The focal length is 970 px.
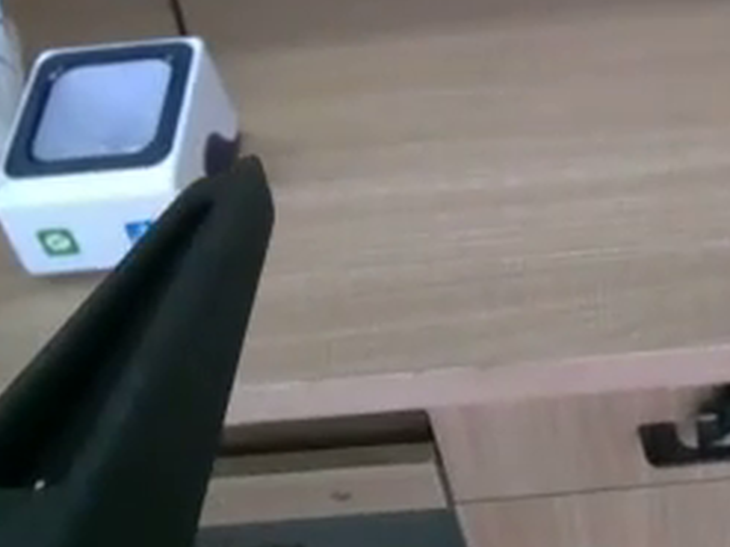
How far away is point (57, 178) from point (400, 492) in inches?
9.36

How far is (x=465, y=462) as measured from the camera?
527mm

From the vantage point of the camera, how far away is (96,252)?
0.507 m

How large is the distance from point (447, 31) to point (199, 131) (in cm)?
16.3

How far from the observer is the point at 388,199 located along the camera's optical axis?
500mm

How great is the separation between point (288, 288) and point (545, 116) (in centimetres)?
16.6

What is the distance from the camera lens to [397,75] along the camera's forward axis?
55.8 centimetres

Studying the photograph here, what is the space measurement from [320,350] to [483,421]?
0.099 metres

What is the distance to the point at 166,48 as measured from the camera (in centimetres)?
52.8

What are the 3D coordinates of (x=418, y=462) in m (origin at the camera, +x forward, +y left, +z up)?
(0.526, -0.030, -0.101)

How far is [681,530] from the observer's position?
0.588 m

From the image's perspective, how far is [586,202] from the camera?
475mm

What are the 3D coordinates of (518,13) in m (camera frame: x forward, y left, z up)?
(0.575, -0.093, 0.158)

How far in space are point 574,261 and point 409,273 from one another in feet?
0.260

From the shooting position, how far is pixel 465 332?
1.452 ft

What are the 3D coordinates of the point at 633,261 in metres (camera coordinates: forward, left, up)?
(0.448, -0.128, 0.005)

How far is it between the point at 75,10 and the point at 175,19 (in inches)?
2.64

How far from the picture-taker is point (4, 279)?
51.4 cm
